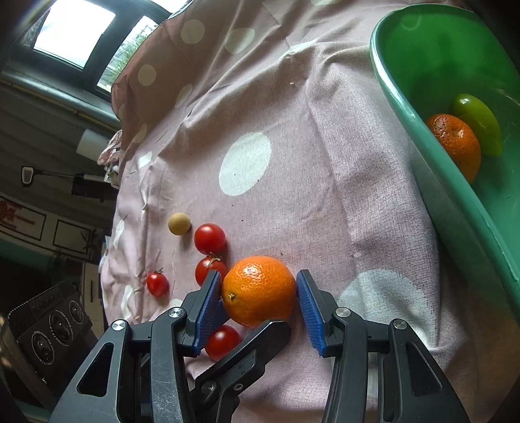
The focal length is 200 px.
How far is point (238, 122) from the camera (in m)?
0.208
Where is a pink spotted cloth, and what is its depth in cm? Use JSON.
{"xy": [260, 125], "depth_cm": 19.2}
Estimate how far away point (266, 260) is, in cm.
11.2
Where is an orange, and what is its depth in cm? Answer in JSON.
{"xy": [259, 287], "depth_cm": 10.0}
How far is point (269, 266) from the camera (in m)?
0.107
